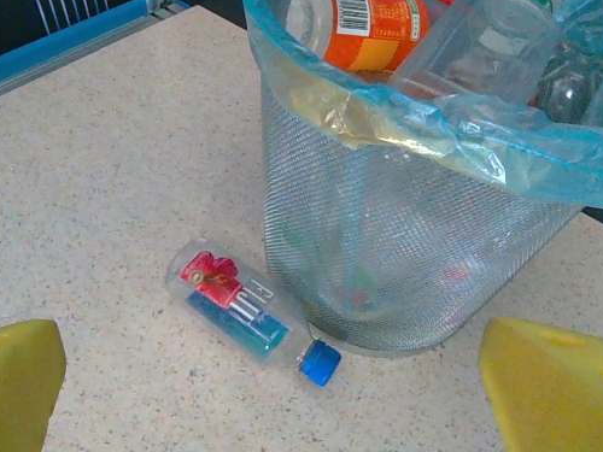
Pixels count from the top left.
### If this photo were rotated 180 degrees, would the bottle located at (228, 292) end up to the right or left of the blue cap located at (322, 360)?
right

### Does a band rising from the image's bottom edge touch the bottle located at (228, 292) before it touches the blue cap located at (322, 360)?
no

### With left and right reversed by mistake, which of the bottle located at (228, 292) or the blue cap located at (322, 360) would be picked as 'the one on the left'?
the blue cap

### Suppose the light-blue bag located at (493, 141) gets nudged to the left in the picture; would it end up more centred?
yes

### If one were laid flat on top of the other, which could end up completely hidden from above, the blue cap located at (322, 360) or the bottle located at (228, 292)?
the blue cap

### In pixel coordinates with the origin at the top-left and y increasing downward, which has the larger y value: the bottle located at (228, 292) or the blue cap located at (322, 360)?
the blue cap

